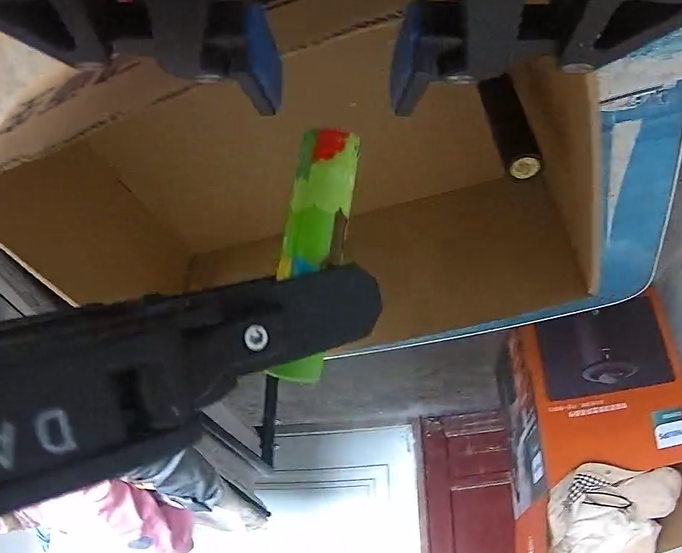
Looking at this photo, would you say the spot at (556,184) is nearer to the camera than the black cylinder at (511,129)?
No.
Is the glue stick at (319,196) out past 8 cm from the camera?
Yes.
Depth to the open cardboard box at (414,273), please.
37.4 cm.
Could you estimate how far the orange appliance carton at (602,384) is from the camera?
124.5 cm.
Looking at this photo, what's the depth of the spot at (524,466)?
135.8 cm.
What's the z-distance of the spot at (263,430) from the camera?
152.5 cm.
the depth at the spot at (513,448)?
153.6 cm.
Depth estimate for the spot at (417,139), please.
35.7 cm.
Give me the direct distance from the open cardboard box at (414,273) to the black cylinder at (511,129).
13.1 cm.
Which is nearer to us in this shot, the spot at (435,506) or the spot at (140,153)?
The spot at (140,153).
